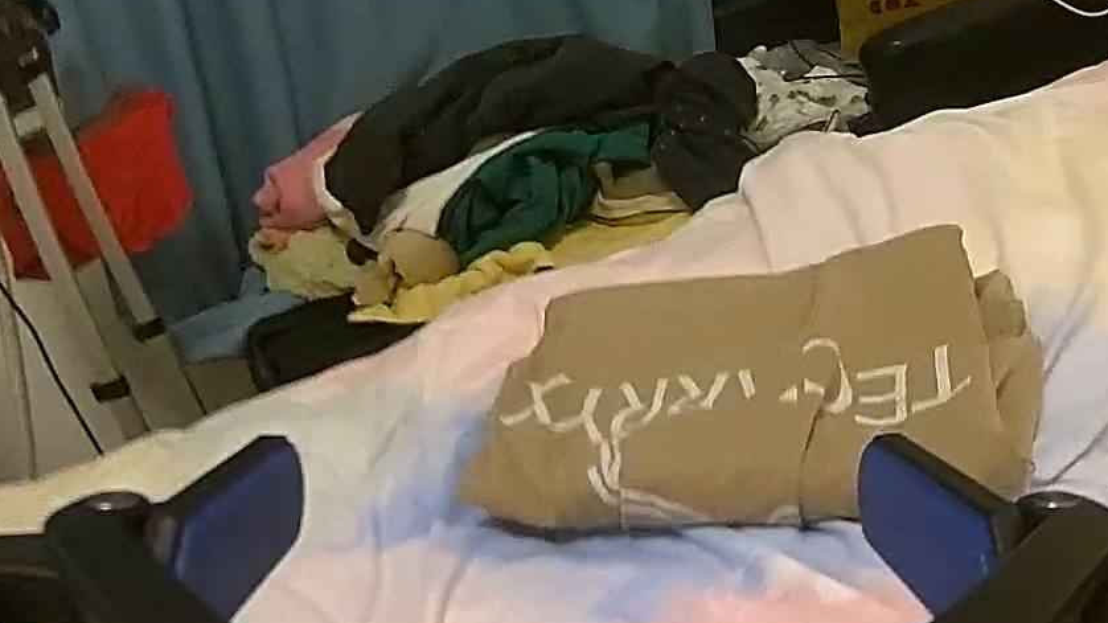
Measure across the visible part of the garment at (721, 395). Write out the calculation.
Real span ≈ 28.7 cm
Edge pixels: (486, 428), (1036, 351)
Span in pixels = √((1036 − 486)² + (428 − 351)²) = 555 px
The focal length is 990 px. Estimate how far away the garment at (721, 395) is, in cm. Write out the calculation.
Depth = focal length × real span / span in pixels = 990 × 28.7 / 555 = 51.2 cm
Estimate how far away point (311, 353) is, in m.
1.225
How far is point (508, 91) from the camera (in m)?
1.276
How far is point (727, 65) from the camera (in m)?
1.403
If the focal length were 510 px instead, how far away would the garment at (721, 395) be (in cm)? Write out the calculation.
Depth = focal length × real span / span in pixels = 510 × 28.7 / 555 = 26.4 cm
